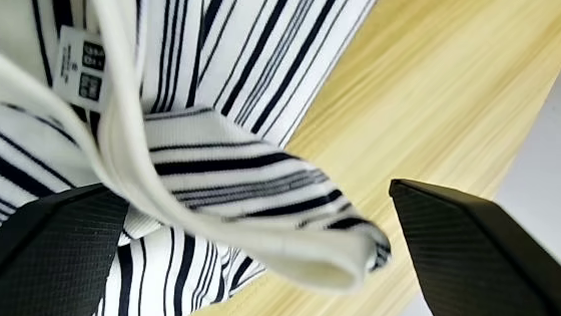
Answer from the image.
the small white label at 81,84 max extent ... 1.8 centimeters.
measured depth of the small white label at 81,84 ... 7.9 centimeters.
